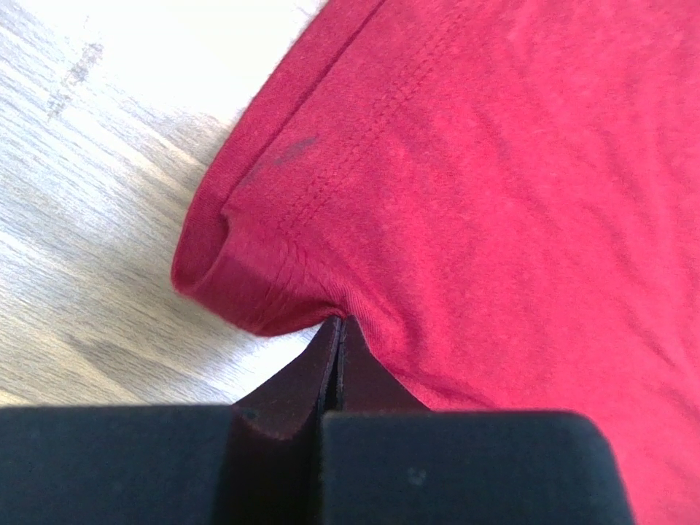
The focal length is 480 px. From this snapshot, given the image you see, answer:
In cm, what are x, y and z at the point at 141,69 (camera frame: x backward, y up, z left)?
(-12.9, 5.2, 5.6)

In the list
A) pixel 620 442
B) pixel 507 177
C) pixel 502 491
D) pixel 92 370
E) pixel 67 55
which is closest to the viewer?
pixel 502 491

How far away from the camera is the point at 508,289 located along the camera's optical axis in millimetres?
190

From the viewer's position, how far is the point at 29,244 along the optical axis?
0.13 metres

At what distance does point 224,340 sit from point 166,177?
55 millimetres

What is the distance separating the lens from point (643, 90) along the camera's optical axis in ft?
0.60

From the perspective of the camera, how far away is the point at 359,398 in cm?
8.2

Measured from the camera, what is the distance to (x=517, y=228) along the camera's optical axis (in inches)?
7.26

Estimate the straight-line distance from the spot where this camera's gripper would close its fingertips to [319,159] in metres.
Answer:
0.05

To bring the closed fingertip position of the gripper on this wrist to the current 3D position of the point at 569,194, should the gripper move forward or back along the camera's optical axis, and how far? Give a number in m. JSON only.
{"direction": "forward", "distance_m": 0.038}

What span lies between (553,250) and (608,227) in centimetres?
2.8

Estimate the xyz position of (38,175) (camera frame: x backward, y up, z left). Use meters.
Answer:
(-0.129, 0.023, 0.084)

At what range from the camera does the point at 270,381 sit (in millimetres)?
93

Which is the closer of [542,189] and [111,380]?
[111,380]

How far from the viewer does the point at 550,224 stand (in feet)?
0.62

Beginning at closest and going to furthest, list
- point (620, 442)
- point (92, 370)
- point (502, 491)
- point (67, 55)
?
point (502, 491) → point (67, 55) → point (92, 370) → point (620, 442)

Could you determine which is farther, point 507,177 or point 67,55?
point 507,177

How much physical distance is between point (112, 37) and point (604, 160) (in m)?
0.18

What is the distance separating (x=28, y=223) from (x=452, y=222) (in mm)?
133

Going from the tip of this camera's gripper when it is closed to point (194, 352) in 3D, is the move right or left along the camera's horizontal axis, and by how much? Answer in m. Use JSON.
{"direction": "left", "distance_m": 0.049}

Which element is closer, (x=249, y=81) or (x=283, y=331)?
(x=249, y=81)

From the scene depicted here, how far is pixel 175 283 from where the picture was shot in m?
0.15

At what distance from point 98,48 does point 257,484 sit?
0.412 feet

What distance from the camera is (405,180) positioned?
16.2 centimetres

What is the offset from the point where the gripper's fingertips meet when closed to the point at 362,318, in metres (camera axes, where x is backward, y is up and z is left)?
(-0.018, 0.001, -0.007)

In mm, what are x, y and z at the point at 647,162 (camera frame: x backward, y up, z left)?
(-193, 41, -124)

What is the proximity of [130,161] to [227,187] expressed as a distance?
1.08 inches
